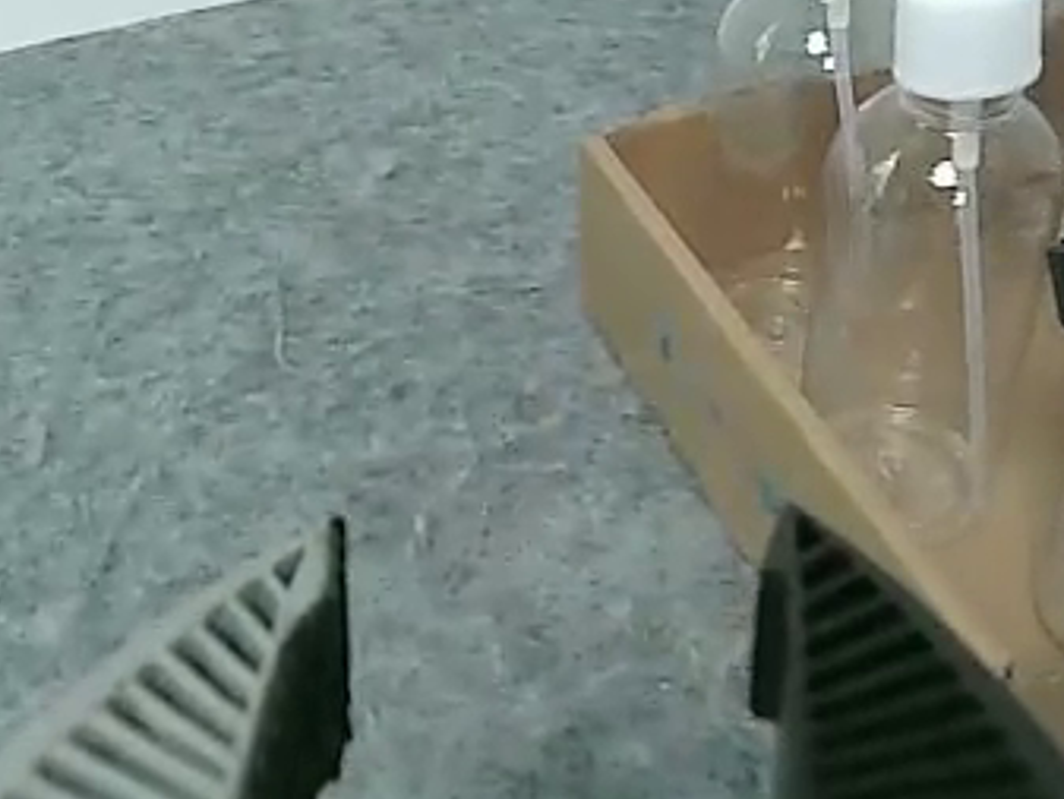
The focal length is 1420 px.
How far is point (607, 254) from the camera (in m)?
0.291
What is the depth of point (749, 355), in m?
0.246
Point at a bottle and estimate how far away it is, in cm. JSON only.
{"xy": [958, 194], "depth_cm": 23.7}
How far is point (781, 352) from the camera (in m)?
0.299
